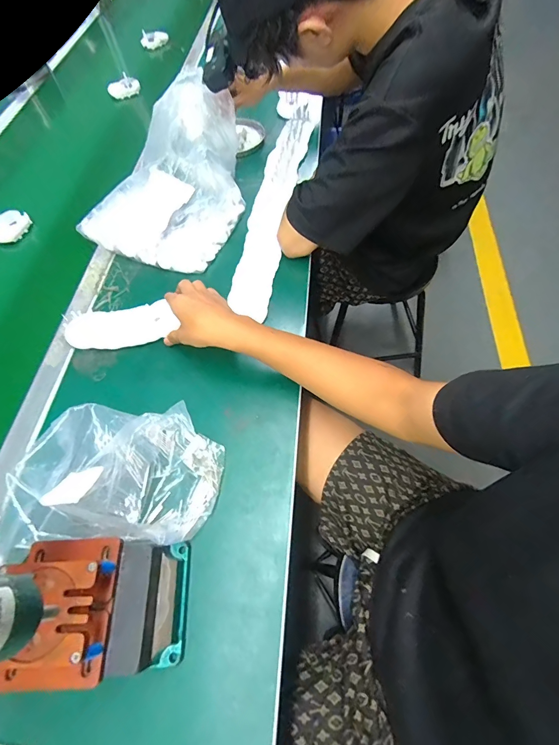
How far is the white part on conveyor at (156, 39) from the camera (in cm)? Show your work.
Edges: (140, 40), (168, 40)
Physical size ≈ 8.3 cm
Size in the image = 168 - 140 = 28 px
Focal length ≈ 360 px
Distance = focal length · physical size / size in the image = 360 · 8.3 / 28 = 106.7 cm
